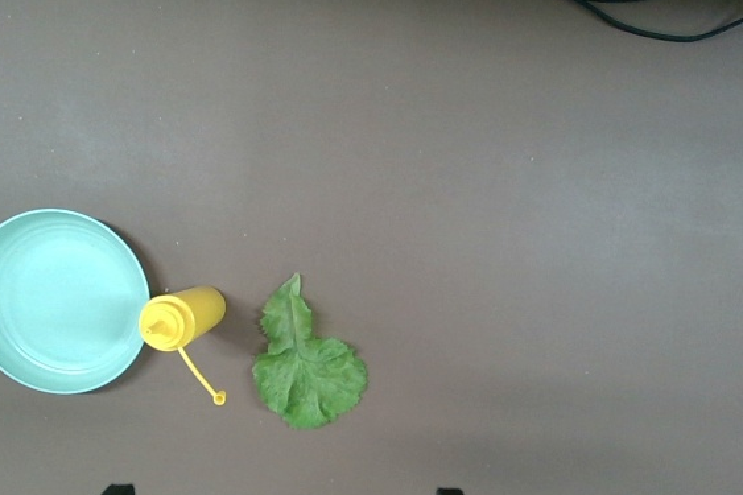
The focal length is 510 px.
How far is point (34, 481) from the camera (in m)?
0.594
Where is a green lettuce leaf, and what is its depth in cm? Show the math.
Pixel: (310, 378)
Opposite edges: (262, 313), (339, 416)
Size in the image = √((339 − 262)² + (416 − 313)²) = 129 px
Physical size ≈ 14.3 cm
Depth = focal length × physical size / size in the image = 510 × 14.3 / 129 = 56.5 cm
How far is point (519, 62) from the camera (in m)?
0.525
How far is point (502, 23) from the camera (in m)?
0.520
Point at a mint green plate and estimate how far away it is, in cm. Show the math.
Pixel: (58, 297)
Opposite edges: (42, 390), (68, 211)
Size in the image = √((68 − 42)² + (390 − 211)²) = 181 px
Physical size ≈ 19.7 cm
Depth = focal length × physical size / size in the image = 510 × 19.7 / 181 = 55.5 cm
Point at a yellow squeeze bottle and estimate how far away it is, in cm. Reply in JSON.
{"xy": [172, 318], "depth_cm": 41.3}
